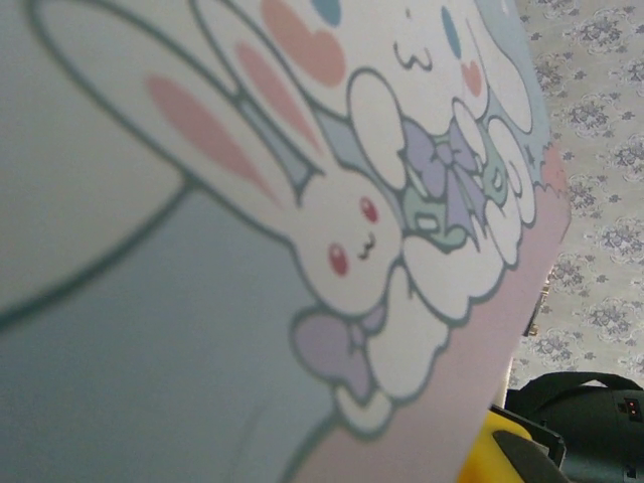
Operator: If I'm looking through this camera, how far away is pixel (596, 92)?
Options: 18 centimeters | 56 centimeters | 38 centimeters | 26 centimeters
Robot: 56 centimeters
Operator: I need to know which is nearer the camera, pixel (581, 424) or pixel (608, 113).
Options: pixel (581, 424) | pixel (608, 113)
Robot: pixel (581, 424)
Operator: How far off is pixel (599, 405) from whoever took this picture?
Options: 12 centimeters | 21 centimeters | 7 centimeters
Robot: 21 centimeters
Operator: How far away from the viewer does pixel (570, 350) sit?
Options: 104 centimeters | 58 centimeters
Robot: 58 centimeters
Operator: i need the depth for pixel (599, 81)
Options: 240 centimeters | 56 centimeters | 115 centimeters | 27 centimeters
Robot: 56 centimeters
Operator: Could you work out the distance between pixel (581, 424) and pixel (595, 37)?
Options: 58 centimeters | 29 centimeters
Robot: 58 centimeters
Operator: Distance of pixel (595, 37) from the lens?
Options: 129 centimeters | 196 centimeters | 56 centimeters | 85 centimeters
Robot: 56 centimeters
